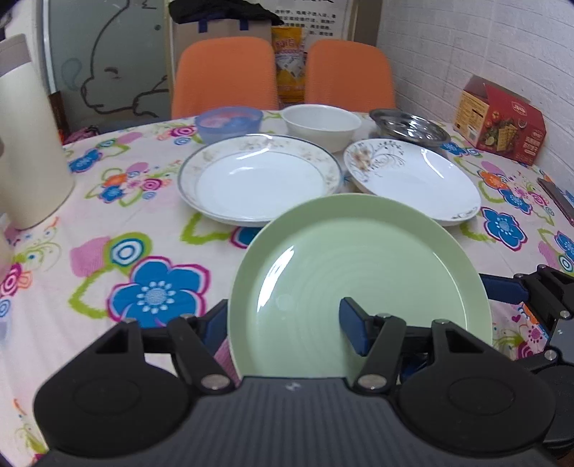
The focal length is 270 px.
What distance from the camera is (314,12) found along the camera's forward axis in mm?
980

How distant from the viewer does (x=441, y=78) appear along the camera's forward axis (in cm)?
77.6

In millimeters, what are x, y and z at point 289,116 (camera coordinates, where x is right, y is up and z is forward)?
(-11, 181, 367)

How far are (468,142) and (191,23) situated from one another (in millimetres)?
1120

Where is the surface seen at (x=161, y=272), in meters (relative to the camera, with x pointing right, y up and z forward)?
(-0.115, -0.028, 0.205)

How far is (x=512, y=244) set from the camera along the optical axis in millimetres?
262

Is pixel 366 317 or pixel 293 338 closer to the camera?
pixel 366 317

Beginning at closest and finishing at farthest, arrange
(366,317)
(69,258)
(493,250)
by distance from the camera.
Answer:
(366,317)
(69,258)
(493,250)

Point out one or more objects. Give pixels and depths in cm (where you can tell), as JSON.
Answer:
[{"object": "white flask", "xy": [25, 143]}, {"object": "gold-trimmed plate", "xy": [260, 179], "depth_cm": 30.3}, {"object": "vine-patterned plate", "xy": [413, 179], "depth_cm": 33.9}, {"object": "red box", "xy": [500, 120], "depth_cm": 42.0}, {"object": "green plate", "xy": [359, 273], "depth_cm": 16.9}, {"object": "floral worktop", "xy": [108, 251], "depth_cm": 21.4}]

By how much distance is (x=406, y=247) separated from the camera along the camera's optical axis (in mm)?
181

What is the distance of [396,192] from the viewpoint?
0.309m

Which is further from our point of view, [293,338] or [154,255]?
[154,255]

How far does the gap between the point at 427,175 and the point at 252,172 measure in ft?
0.797

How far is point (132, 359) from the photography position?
0.203ft

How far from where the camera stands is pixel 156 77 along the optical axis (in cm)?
109.0

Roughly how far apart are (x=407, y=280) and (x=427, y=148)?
28.9 cm

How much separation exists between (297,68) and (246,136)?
1028mm

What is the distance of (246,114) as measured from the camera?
378mm
